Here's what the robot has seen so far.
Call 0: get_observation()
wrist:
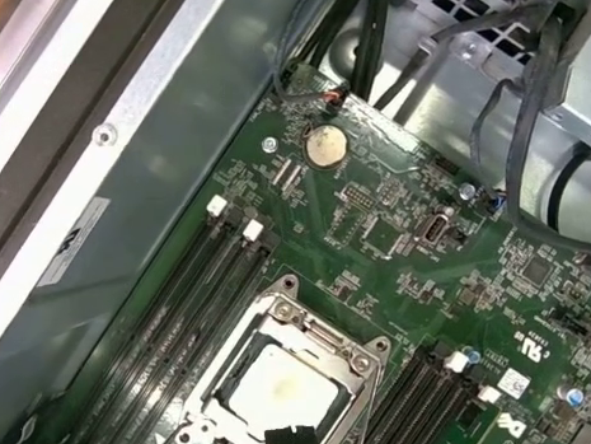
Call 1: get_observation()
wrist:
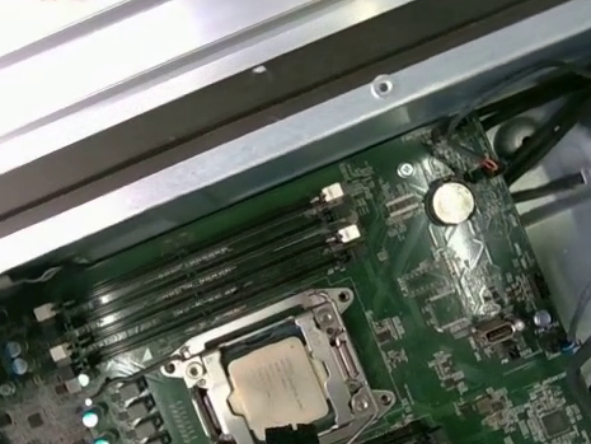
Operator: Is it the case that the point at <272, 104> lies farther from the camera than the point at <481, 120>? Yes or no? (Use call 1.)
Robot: no
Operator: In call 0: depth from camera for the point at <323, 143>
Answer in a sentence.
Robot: The scene depth at the point at <323, 143> is 24.9cm.
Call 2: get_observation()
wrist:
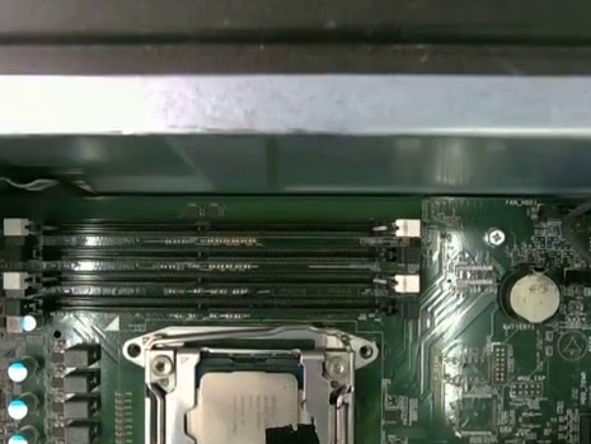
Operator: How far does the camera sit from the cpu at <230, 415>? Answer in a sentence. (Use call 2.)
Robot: The scene depth at the cpu at <230, 415> is 19.2cm.
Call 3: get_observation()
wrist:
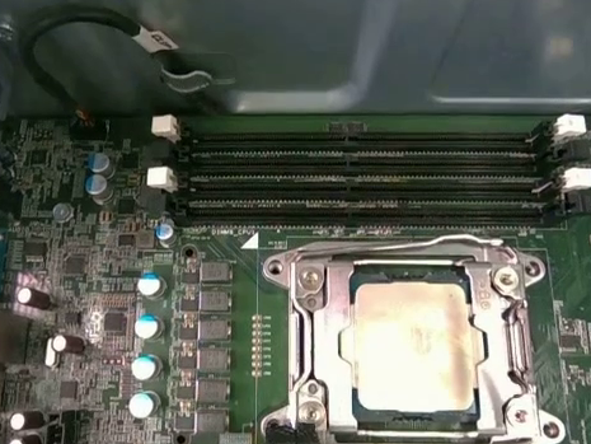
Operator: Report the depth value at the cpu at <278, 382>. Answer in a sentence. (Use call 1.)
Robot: The image puts the cpu at <278, 382> at a depth of 24.0cm.
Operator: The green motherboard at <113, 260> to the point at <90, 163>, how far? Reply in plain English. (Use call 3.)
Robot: Straight-line distance, the green motherboard at <113, 260> to the point at <90, 163>: 3.8cm.
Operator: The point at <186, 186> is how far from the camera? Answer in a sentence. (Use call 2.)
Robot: In camera coordinates, the point at <186, 186> has a depth of 18.2cm.
